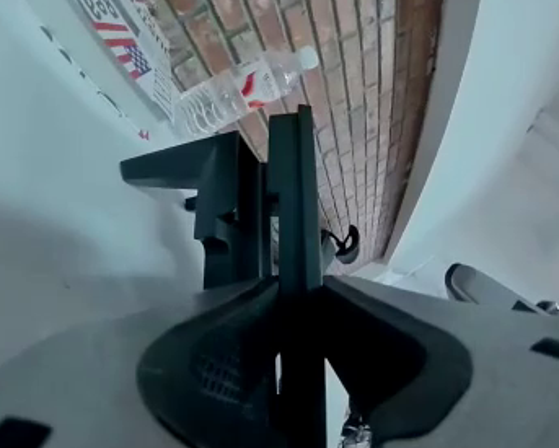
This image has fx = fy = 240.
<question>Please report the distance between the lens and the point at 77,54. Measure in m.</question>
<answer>roughly 0.13 m</answer>
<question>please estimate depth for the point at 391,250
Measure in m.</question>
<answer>roughly 2.38 m</answer>
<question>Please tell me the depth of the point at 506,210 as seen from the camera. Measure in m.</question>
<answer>roughly 2.57 m</answer>
